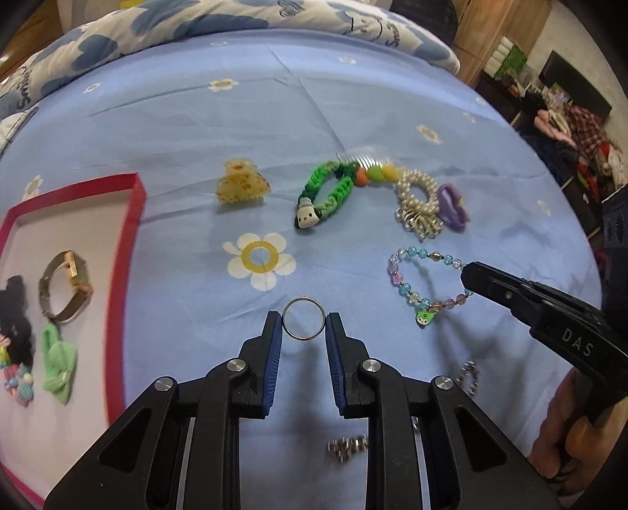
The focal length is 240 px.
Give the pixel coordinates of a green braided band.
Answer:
(325, 192)

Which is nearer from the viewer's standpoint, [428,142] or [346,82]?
[428,142]

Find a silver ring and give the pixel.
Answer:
(304, 319)

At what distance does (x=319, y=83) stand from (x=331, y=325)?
0.382 meters

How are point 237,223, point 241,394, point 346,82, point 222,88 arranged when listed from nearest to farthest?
point 241,394 → point 237,223 → point 222,88 → point 346,82

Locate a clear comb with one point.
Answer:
(364,155)

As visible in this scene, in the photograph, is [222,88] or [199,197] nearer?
[199,197]

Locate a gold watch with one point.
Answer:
(66, 286)

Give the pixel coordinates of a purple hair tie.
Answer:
[453, 206]

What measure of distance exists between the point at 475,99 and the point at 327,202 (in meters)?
0.911

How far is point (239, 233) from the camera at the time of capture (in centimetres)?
17.1

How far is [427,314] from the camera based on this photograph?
16.5cm

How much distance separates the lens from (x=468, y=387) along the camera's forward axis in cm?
14.0

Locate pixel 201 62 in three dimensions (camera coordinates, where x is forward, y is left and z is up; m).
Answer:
(0.323, 0.215, 0.380)

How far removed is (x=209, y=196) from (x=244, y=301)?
95 millimetres

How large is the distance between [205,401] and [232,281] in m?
0.100

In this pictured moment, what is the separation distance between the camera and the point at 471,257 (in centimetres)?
20.9

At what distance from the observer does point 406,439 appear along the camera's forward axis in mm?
46

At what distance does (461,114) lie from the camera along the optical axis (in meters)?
0.449

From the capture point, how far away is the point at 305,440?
10.9 centimetres

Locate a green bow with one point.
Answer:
(58, 369)

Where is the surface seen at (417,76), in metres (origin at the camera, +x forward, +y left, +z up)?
(0.527, -0.314, 0.527)

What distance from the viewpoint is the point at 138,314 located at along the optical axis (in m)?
0.125
